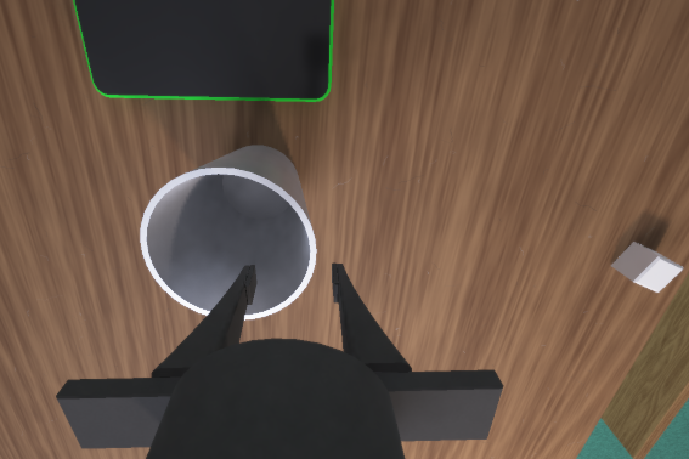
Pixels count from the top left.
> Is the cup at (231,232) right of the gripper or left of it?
left
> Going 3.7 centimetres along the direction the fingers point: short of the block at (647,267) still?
yes
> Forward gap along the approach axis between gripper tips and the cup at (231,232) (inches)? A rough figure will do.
3
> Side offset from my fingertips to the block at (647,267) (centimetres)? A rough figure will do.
right 26
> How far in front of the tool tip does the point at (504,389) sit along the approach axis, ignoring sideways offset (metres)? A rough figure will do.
0.11
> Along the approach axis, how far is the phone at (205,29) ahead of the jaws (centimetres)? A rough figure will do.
11
